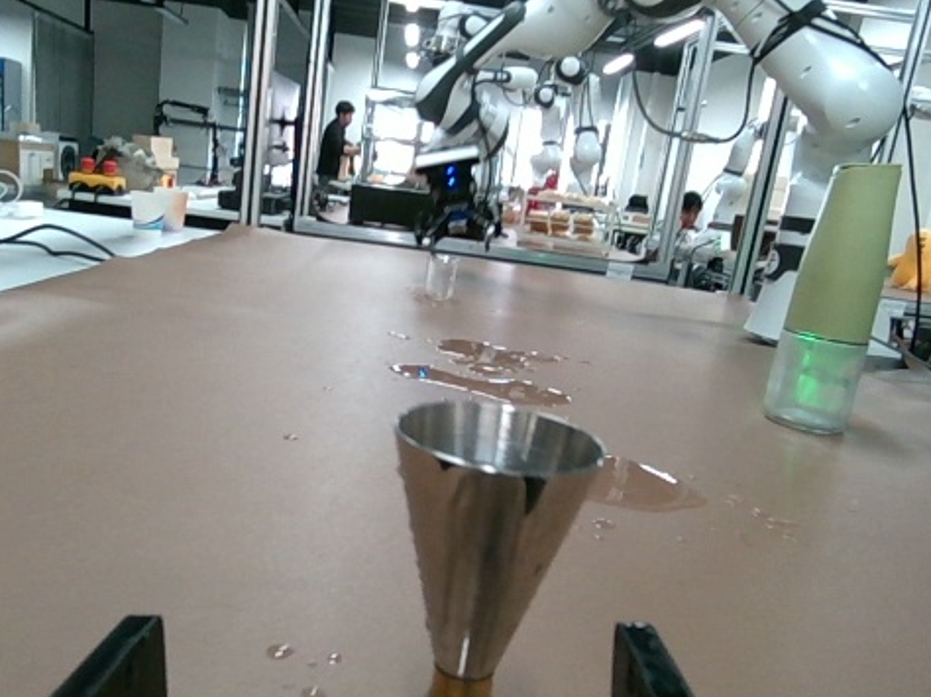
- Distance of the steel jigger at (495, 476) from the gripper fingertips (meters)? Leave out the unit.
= 0.049
